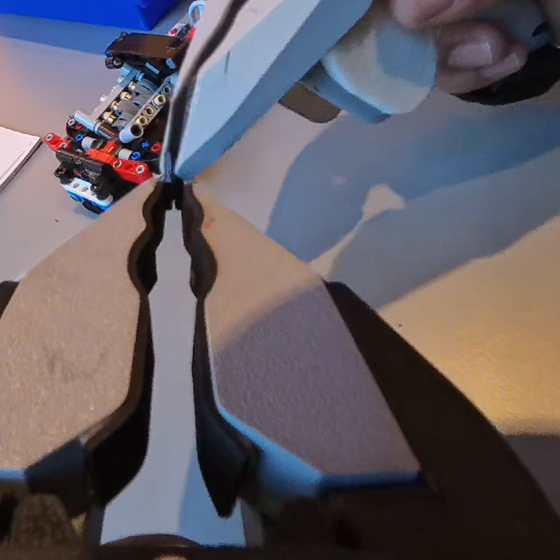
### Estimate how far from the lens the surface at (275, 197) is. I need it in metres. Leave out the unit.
0.248

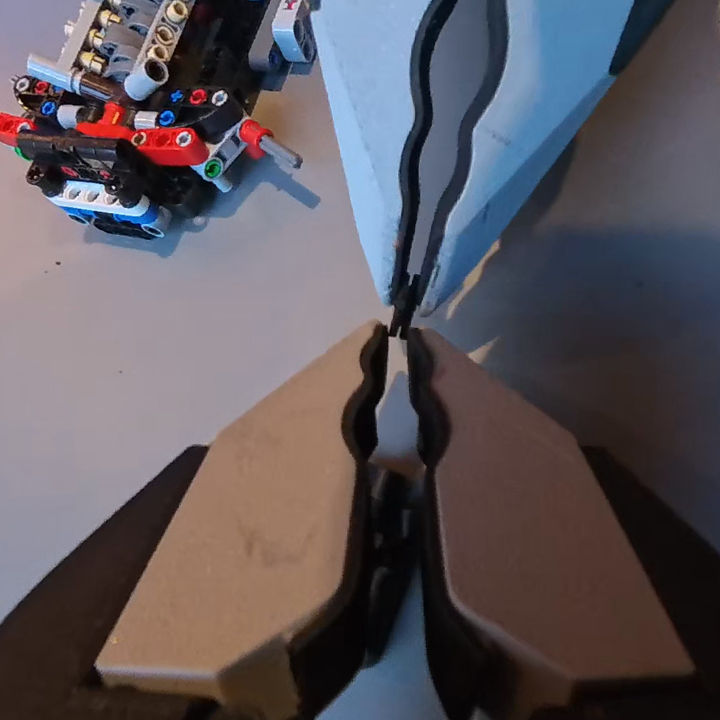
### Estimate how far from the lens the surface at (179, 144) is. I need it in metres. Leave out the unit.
0.188

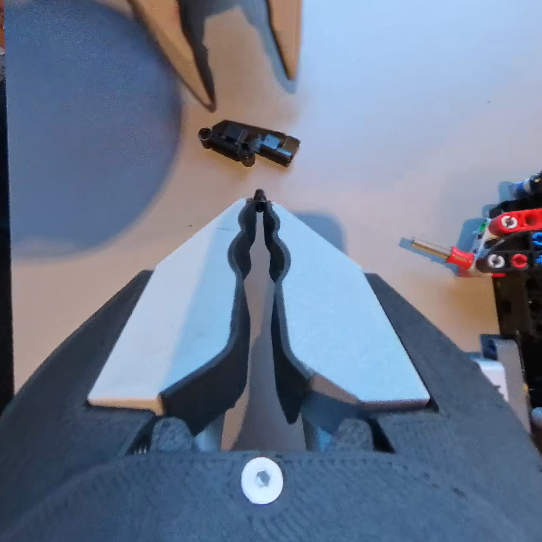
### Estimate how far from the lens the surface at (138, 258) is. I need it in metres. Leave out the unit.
0.175

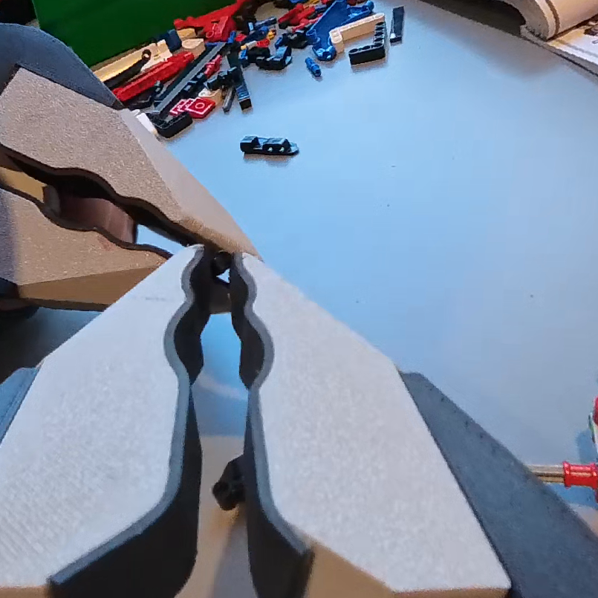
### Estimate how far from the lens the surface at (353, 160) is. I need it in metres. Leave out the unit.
0.340

